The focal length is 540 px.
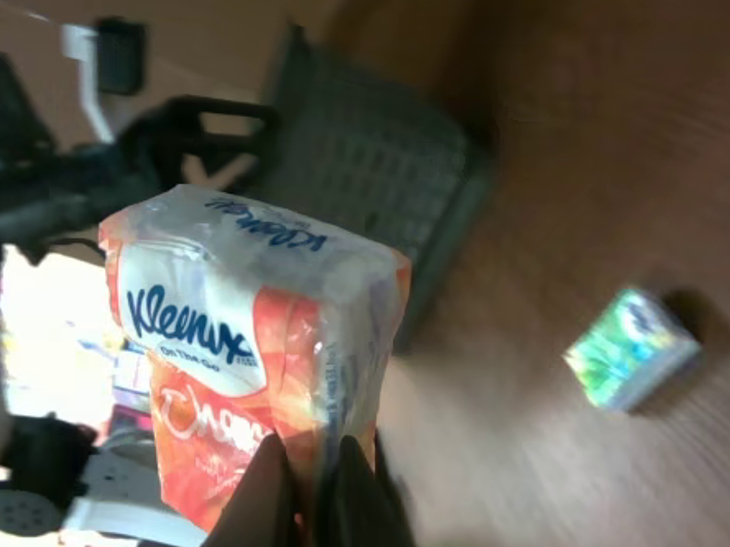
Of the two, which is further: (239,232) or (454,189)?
(454,189)

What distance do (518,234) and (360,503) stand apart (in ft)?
1.794

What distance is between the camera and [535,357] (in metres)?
0.505

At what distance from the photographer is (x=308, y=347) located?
0.085 m

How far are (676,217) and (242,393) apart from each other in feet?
1.310

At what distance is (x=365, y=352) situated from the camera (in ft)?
0.317

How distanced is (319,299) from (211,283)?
0.072ft

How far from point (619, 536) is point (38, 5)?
110.2 cm

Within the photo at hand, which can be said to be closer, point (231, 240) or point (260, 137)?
point (231, 240)

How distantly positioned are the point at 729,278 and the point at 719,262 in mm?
14

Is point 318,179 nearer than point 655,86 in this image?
No

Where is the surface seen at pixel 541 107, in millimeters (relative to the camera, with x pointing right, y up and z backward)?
(194, 184, -612)

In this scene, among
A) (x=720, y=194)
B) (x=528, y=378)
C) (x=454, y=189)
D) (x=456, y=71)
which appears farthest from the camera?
(x=456, y=71)

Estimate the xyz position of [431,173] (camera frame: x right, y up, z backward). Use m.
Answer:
(0.076, 0.118, -0.639)

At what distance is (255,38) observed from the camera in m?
0.929

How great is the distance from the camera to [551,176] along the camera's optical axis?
1.834 ft

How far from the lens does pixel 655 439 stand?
37.2 centimetres

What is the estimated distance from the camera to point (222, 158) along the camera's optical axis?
0.424 m

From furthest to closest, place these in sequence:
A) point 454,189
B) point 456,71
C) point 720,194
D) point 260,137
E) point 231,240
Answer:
point 456,71
point 454,189
point 260,137
point 720,194
point 231,240

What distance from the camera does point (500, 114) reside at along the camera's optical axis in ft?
2.286

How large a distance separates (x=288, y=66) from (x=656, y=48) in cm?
33.4

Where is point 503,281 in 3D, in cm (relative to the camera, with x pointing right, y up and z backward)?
(14.6, -0.9, -58.8)

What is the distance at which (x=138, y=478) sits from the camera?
499 millimetres
